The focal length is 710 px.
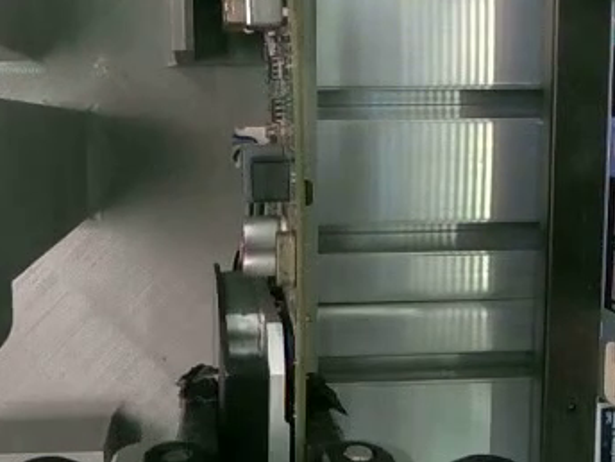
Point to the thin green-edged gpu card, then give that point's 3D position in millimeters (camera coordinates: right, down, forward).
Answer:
(274,285), at (-7, 11, 143)

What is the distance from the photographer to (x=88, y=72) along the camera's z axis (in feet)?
0.622

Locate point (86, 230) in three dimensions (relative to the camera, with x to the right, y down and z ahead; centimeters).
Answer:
(-6.3, 0.0, 19.6)

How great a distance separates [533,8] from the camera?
0.211 m

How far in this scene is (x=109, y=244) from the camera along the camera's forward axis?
19.8cm

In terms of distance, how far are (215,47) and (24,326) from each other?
9.7cm

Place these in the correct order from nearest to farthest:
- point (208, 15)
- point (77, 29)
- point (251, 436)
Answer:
point (251, 436), point (208, 15), point (77, 29)

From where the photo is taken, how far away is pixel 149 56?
192 mm

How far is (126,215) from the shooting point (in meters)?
0.197

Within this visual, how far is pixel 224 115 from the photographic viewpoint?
19.8cm

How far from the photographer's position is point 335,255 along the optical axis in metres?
0.215

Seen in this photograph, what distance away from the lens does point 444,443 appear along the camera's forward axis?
0.227 m

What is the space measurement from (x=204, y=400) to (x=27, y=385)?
0.290 feet

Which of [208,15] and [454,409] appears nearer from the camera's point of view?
[208,15]

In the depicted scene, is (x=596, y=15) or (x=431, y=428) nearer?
(x=596, y=15)

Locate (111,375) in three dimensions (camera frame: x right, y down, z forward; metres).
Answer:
(-0.058, 0.042, 0.204)

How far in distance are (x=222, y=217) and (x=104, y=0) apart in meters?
0.069

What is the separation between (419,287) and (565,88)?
7.0cm
